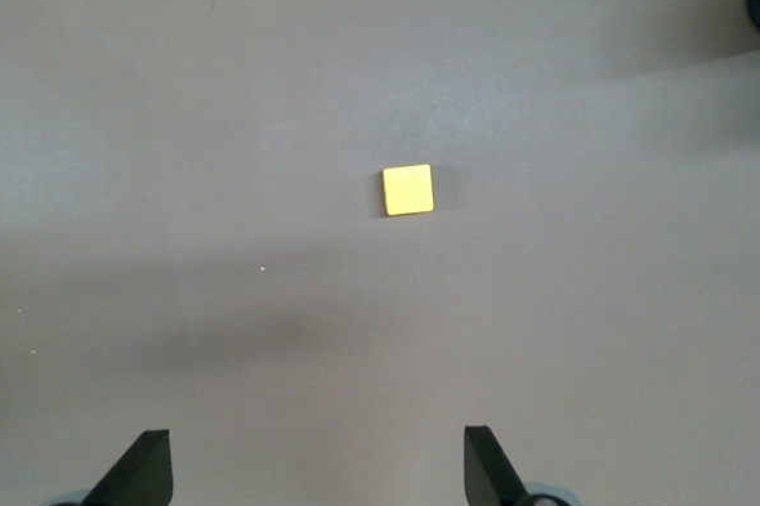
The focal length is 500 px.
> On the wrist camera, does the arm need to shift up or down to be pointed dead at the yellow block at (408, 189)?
up
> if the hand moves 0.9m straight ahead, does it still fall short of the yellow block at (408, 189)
no
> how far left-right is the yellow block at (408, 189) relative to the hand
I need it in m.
0.076 right
